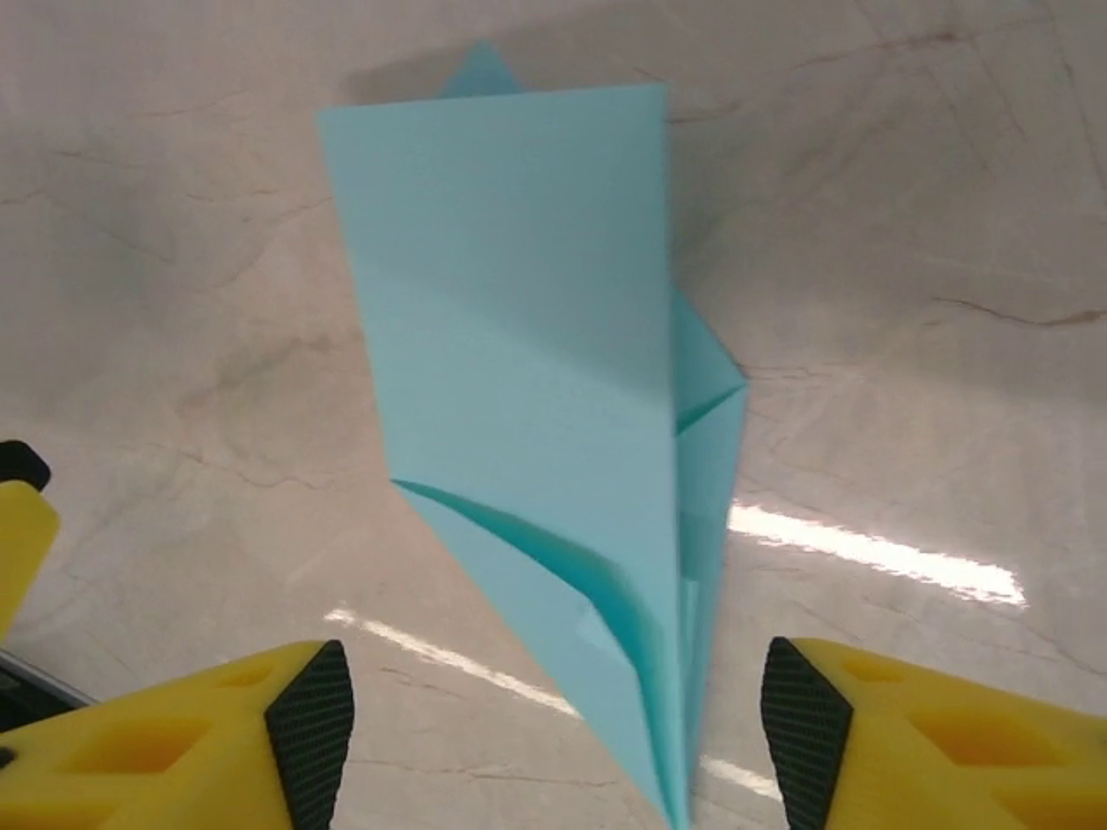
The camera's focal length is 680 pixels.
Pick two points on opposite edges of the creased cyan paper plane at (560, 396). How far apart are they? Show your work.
True size ~ 19.4 cm
Endpoints: (490, 47), (640, 788)
Size in the image = sqrt((640 - 490)**2 + (788 - 47)**2) = 756 px
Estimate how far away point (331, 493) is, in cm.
21.1
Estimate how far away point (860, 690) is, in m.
0.072
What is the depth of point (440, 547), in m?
0.199
